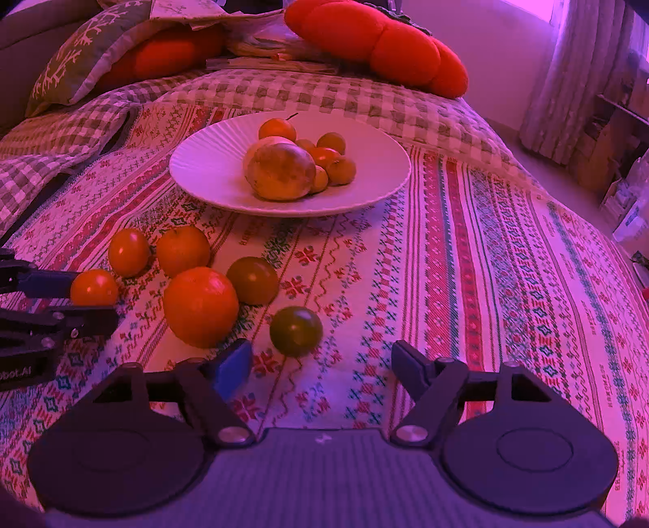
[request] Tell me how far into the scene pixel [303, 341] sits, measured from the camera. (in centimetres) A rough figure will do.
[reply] Somewhere near 15 centimeters.
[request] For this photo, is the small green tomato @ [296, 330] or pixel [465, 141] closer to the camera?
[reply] The small green tomato @ [296, 330] is in front.
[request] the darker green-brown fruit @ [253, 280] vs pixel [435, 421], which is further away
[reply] Looks like the darker green-brown fruit @ [253, 280].
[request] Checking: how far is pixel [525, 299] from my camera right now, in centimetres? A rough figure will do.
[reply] Looks like 21 centimeters.
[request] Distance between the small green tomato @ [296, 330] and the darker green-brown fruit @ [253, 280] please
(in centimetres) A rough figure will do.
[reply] My estimate is 4 centimeters.
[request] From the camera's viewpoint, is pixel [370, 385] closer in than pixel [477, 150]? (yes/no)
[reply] Yes.
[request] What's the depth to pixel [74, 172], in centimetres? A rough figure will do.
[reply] 28 centimeters.
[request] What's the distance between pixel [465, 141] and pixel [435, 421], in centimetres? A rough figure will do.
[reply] Around 38 centimeters.
